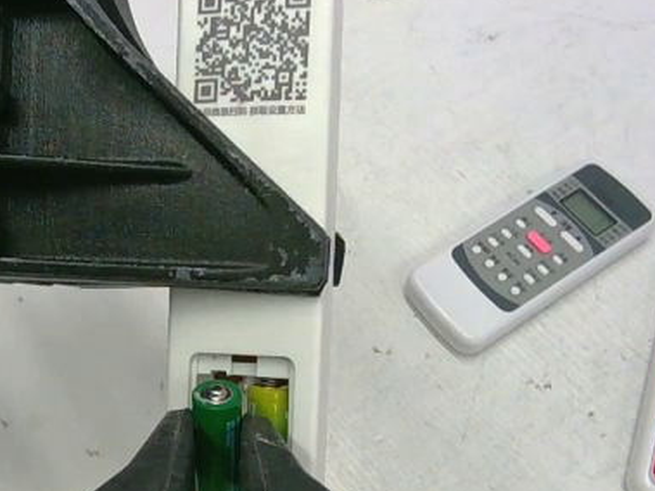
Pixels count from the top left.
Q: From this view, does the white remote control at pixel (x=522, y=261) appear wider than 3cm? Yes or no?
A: Yes.
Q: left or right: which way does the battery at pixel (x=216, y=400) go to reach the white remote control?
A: Right.
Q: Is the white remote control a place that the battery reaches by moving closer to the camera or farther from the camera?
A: Farther.
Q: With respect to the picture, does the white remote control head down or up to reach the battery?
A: Down.
